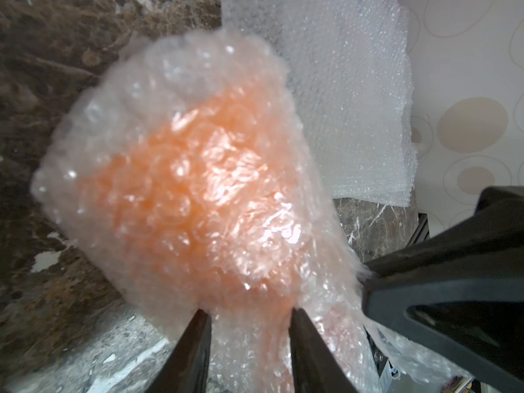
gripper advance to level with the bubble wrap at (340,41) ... 10 in
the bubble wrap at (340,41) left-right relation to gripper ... Right
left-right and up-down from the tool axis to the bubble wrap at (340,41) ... Right 5 in and up 5 in
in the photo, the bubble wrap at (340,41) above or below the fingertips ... Above
